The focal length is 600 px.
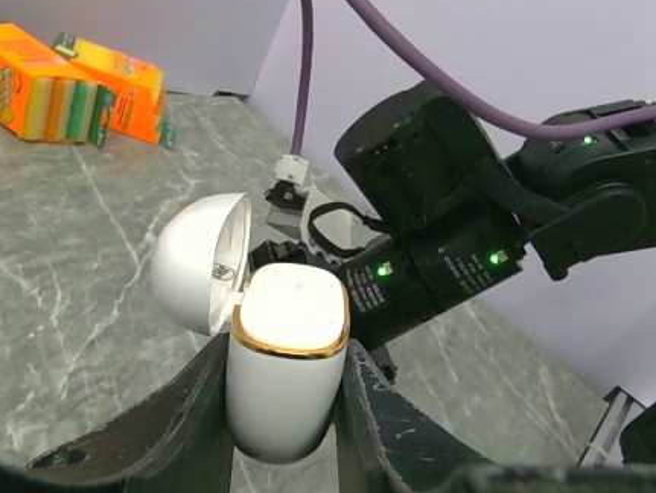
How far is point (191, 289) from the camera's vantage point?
0.125 m

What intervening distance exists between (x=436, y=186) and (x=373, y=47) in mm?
607

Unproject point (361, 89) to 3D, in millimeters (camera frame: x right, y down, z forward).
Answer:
(49, -230, 889)

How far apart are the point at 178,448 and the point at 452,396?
1.787 ft

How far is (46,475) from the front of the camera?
0.063 m

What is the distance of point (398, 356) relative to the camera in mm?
604

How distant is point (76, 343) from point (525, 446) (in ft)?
1.397

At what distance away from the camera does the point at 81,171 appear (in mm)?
618

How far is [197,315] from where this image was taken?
0.416 feet

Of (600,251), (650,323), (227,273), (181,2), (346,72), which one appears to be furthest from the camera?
(346,72)

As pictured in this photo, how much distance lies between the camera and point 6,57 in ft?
1.919

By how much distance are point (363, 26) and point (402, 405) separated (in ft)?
2.812

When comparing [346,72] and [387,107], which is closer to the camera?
[387,107]

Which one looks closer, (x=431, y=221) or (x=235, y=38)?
(x=431, y=221)

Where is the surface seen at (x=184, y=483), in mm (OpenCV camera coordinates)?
(-21, 34, 84)

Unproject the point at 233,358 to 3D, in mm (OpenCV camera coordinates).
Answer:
(-18, 21, 109)

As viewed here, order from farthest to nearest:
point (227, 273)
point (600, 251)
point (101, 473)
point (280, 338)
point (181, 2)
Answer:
point (181, 2) → point (600, 251) → point (227, 273) → point (280, 338) → point (101, 473)

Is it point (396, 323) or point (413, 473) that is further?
point (396, 323)

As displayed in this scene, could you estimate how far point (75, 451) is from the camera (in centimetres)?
7.6

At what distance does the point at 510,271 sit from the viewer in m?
0.336

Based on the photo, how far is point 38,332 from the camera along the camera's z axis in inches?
16.91

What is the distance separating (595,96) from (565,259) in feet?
1.570

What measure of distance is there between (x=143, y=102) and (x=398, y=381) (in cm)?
42.8
